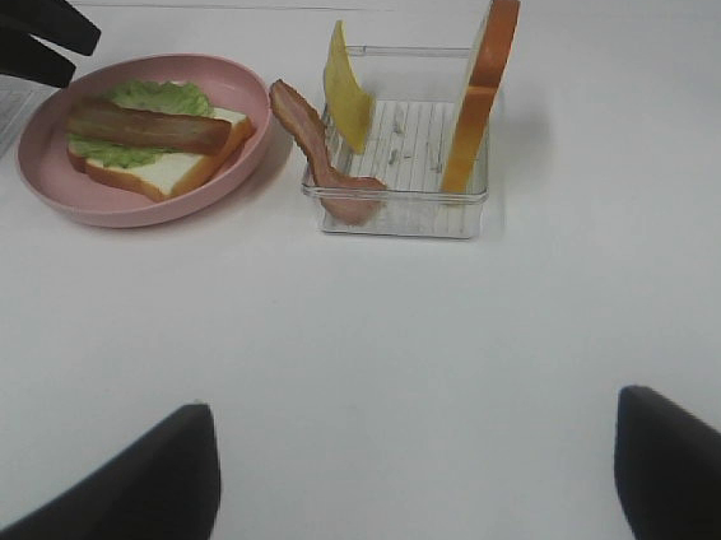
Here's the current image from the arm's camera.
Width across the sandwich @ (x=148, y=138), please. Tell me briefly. About 13.8 cm.
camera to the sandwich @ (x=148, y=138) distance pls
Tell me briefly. 51.0 cm.
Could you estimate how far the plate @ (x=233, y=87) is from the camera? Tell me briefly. The camera is 58.3 cm from the plate @ (x=233, y=87).
